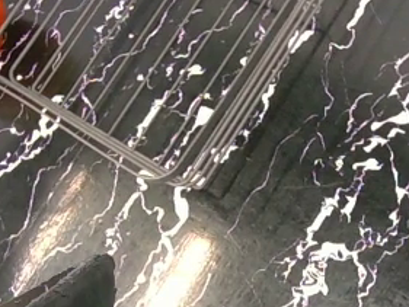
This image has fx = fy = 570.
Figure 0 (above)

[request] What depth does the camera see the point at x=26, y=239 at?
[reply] Around 550 mm
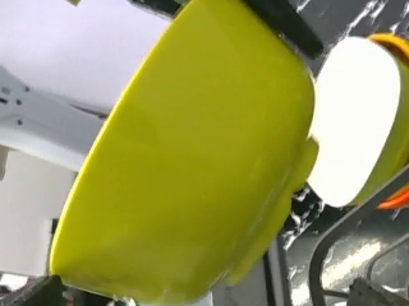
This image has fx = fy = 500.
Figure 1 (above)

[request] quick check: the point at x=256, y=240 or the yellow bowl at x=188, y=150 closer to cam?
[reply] The yellow bowl at x=188, y=150
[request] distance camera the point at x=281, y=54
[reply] Around 143 mm
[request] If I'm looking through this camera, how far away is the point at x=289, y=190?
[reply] Around 145 mm
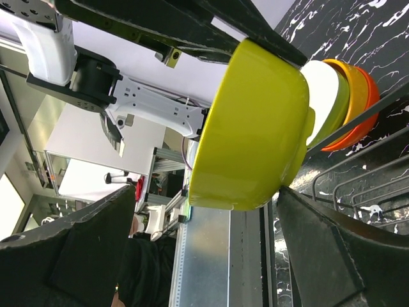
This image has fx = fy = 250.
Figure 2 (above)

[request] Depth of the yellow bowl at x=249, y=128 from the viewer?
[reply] Around 117 mm
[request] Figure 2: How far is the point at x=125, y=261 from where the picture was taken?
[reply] Around 1086 mm
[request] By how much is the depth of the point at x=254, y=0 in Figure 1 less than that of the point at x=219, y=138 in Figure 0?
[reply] 370 mm
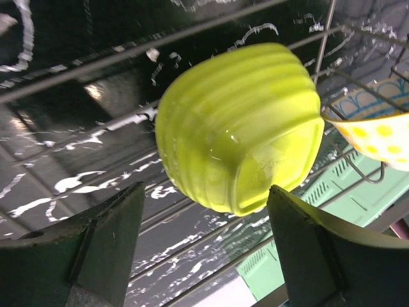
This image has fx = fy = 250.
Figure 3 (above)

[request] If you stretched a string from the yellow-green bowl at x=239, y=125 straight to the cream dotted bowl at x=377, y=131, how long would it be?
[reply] Around 104 mm
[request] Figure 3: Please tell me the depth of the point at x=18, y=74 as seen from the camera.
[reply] Around 113 mm
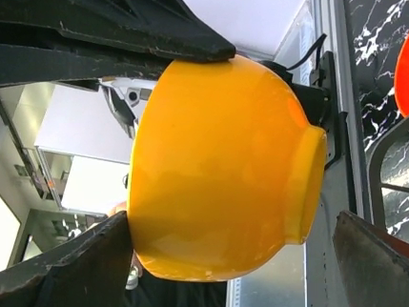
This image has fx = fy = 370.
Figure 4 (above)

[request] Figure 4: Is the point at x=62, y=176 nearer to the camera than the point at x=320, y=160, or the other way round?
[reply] The point at x=320, y=160
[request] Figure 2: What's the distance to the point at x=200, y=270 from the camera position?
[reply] Around 712 mm
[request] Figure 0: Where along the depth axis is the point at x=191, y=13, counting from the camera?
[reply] Around 571 mm
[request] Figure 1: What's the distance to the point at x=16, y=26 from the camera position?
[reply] Around 792 mm
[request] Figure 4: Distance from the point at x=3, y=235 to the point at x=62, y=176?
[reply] Around 1409 mm
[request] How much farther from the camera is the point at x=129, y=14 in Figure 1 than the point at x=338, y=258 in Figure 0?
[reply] 346 mm
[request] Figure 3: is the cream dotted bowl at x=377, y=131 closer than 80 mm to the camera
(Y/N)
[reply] N
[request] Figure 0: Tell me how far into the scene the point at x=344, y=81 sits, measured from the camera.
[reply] Around 496 mm
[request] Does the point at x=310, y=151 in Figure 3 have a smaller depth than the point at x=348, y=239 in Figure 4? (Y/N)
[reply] N
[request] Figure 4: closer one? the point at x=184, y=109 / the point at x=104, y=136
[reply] The point at x=184, y=109
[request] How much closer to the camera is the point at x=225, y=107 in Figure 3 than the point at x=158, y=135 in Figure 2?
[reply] 2602 mm
